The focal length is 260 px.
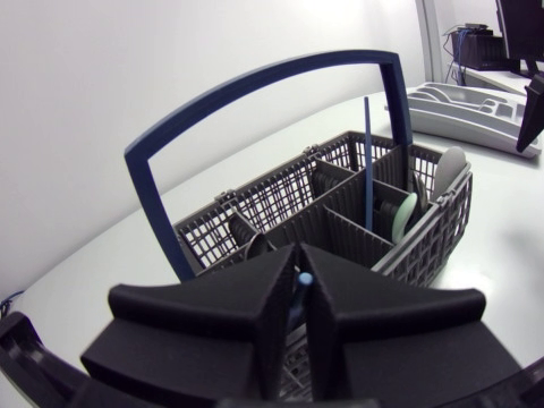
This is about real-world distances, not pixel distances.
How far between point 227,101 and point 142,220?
0.464m

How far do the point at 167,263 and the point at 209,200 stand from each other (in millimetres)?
160

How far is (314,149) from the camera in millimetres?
251

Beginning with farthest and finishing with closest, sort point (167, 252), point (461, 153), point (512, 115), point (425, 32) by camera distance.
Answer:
point (425, 32)
point (512, 115)
point (461, 153)
point (167, 252)

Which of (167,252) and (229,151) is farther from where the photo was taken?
(229,151)

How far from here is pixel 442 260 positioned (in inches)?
6.67

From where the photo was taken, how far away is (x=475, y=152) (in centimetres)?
35.6

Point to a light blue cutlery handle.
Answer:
(305, 279)

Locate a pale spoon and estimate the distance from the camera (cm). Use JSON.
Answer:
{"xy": [451, 170], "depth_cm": 16.1}

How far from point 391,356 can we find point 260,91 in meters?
0.696

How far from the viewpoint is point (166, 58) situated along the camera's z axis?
1.566 feet

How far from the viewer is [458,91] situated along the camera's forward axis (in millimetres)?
529

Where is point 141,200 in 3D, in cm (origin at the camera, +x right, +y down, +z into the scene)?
(-6.2, -0.1, 11.0)

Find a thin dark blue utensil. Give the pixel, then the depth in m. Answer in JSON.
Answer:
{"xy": [367, 159], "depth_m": 0.191}

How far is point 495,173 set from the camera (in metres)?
0.293

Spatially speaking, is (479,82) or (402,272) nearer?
(402,272)

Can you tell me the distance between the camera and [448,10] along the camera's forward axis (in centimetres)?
118.9

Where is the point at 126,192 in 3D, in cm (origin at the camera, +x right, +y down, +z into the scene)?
(-34.2, -2.2, 53.3)

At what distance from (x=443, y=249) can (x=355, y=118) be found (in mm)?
545

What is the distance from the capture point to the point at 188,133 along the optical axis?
578 millimetres
